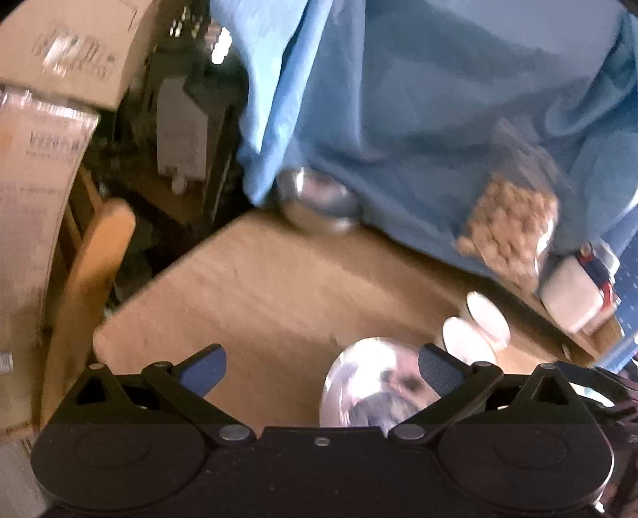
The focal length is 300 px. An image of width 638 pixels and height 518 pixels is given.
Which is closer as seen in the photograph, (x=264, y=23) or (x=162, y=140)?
(x=264, y=23)

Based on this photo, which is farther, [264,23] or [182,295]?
[182,295]

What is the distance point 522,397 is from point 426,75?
1.273ft

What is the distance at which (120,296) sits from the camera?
59.5cm

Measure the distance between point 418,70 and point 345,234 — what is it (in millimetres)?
257

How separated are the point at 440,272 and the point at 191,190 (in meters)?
0.419

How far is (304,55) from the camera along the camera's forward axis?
0.235 m

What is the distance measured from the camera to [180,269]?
259 mm

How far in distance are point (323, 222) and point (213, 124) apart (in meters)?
0.208

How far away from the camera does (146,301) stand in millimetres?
219

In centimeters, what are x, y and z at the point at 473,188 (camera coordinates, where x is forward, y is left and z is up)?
(43.2, -24.9, 14.3)

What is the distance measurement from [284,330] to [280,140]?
19.8 cm

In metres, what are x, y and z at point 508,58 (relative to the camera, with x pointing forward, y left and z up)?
(0.238, -0.229, 0.268)

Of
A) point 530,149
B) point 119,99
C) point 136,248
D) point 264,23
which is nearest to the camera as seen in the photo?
point 264,23

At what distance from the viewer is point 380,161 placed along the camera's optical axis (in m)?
0.432

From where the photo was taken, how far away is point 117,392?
0.210ft

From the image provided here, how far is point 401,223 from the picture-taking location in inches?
16.69

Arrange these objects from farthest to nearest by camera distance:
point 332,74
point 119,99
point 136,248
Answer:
1. point 136,248
2. point 332,74
3. point 119,99

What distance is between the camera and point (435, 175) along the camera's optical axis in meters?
0.442

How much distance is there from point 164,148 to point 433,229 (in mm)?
428

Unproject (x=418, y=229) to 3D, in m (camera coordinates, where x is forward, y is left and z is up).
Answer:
(0.417, -0.141, 0.067)

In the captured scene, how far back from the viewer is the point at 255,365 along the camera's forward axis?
226 millimetres
